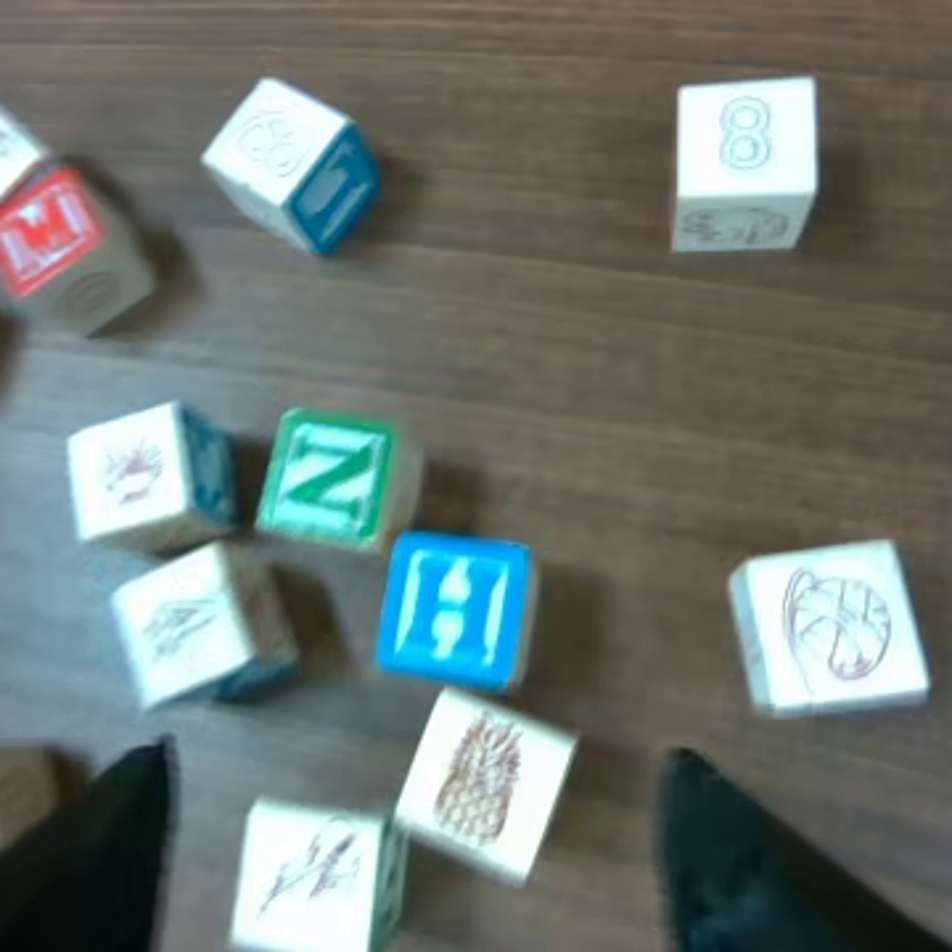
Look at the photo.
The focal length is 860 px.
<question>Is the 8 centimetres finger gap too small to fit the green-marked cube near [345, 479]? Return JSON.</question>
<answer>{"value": false}</answer>
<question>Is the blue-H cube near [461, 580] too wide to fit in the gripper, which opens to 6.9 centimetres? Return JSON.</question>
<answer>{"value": false}</answer>
